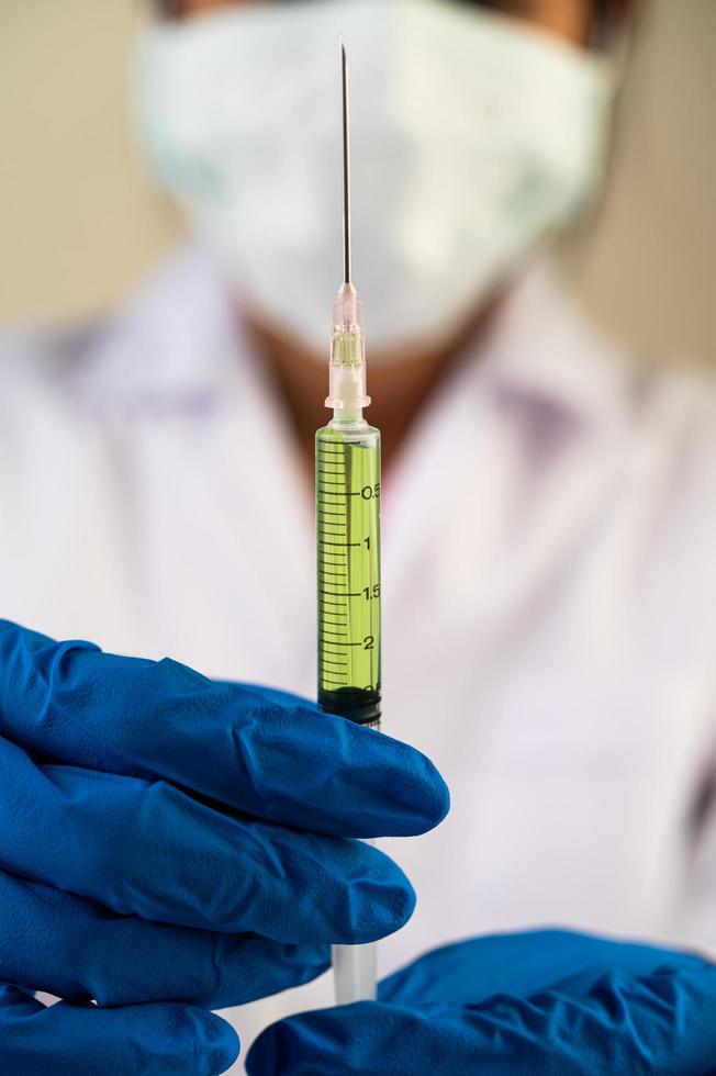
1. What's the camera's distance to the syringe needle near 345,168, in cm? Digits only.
27.8
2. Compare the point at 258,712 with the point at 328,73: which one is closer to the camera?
point at 258,712
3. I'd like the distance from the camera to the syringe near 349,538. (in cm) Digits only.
28.3
